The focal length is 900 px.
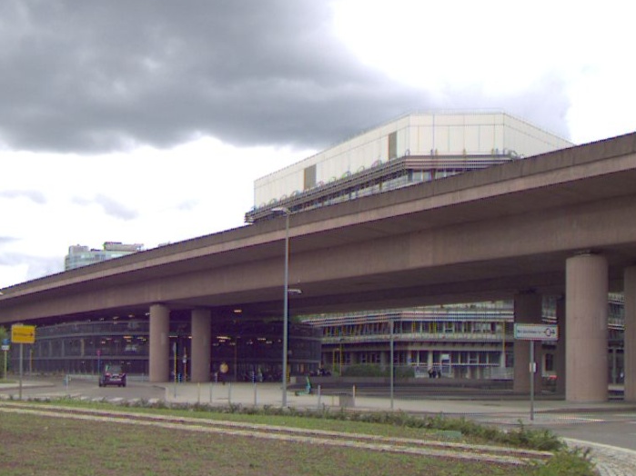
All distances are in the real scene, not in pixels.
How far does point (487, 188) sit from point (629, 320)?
35.3ft

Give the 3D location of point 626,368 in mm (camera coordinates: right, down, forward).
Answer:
(16541, 7038, 52477)

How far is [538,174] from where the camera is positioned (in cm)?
4714

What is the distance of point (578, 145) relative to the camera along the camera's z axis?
1793 inches

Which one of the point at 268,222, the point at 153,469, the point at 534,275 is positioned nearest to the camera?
the point at 153,469

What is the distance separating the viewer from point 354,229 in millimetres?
62957

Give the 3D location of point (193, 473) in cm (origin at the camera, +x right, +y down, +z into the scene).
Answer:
(-125, 228, 878)

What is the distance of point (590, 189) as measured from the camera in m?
49.5

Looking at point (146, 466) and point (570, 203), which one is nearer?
point (146, 466)

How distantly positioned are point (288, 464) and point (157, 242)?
2780 inches

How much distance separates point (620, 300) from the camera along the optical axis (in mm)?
53256

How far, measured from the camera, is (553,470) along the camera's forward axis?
9196 millimetres

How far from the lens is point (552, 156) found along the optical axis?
46540 millimetres

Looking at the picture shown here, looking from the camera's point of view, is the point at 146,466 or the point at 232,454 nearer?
the point at 146,466

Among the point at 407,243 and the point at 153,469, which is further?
the point at 407,243

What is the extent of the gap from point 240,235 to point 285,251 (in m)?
4.11

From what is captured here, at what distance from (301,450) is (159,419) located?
4.72 m

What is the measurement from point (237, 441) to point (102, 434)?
1.82 metres

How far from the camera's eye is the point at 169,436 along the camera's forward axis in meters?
11.8

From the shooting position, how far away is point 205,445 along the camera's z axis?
11003 mm

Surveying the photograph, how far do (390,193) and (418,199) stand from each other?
2349 millimetres

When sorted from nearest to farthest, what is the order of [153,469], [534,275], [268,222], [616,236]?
1. [153,469]
2. [616,236]
3. [268,222]
4. [534,275]

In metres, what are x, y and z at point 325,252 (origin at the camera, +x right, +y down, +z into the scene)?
(0.31, 1.04, 66.28)
